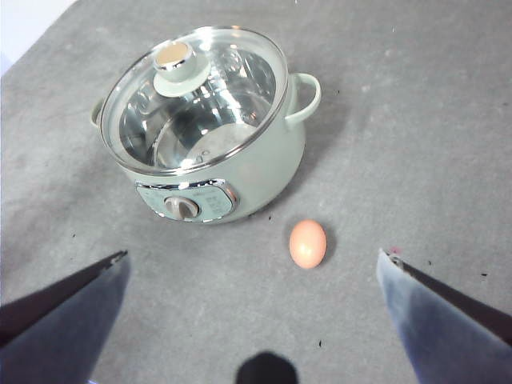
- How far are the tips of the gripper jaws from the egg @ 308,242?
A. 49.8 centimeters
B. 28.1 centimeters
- B. 28.1 centimeters
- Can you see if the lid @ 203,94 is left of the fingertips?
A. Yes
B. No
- A. Yes
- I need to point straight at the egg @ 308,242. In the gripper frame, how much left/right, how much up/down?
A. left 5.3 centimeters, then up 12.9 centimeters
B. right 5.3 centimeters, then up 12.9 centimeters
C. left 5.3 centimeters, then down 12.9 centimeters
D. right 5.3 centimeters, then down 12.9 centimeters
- D. right 5.3 centimeters, then down 12.9 centimeters
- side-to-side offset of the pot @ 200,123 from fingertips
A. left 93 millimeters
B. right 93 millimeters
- A. left 93 millimeters
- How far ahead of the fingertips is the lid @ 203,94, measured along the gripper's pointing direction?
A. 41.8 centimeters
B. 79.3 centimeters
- A. 41.8 centimeters
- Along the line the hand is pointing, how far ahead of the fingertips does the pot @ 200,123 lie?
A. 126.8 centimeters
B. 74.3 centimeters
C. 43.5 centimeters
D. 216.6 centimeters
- C. 43.5 centimeters
